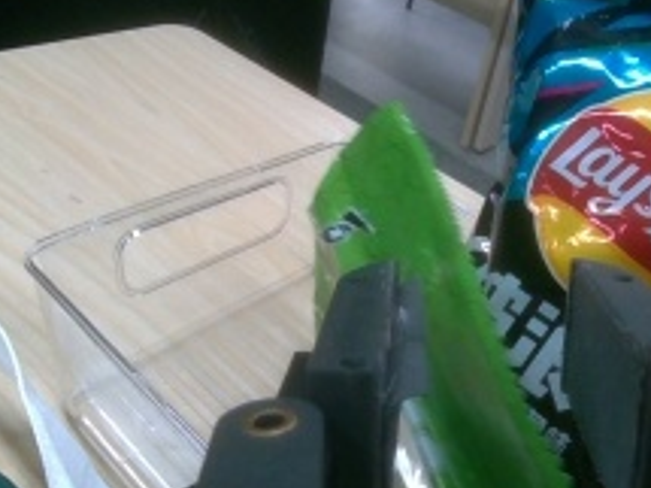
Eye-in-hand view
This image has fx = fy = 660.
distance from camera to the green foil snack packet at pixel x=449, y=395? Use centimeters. 9.6cm
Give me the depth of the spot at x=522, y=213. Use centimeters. 15.7cm
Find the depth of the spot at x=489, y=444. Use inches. 4.1in
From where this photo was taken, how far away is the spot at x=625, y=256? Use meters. 0.143m
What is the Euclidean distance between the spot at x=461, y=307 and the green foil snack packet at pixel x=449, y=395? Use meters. 0.013m
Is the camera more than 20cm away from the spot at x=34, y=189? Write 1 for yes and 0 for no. 1
